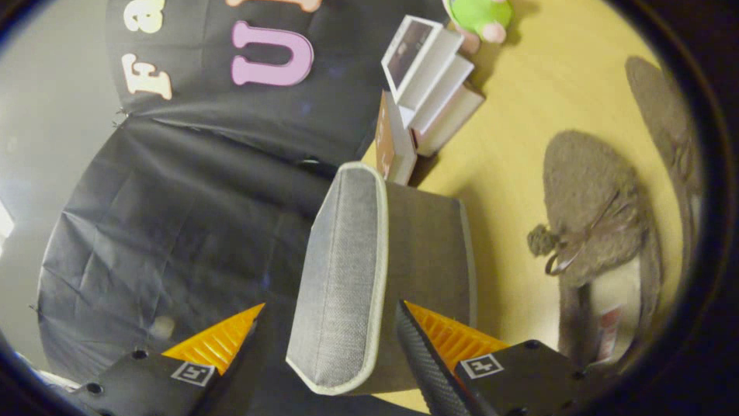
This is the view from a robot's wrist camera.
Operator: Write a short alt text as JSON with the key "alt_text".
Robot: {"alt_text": "Gripper with orange-tipped jaws over a grey fabric object, near a brown slipper, books and foam letters"}
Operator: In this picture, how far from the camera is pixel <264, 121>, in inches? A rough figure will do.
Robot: 37 inches
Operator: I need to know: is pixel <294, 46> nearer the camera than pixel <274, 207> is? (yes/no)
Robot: Yes
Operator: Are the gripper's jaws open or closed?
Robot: The gripper's jaws are open.
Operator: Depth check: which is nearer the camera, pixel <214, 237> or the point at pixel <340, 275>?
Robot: The point at pixel <340, 275>
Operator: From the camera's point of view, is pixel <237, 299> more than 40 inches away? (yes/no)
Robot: No
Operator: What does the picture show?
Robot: A wide-angle view past two orange-tipped gripper jaws shows a grey fabric object with pale edging, beside brown fuzzy slippers, some books and black material with colourful letters on it.
